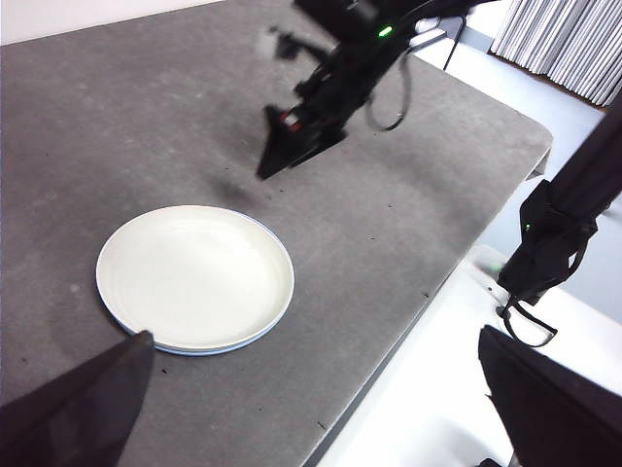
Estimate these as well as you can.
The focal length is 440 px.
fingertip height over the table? 315 mm
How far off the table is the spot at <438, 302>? 0 mm
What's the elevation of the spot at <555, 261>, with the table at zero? 91 mm
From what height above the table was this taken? 422 mm
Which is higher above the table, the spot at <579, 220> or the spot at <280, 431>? the spot at <579, 220>
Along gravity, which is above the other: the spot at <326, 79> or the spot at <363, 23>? the spot at <363, 23>
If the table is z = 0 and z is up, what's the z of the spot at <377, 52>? 236 mm
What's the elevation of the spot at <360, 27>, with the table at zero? 254 mm
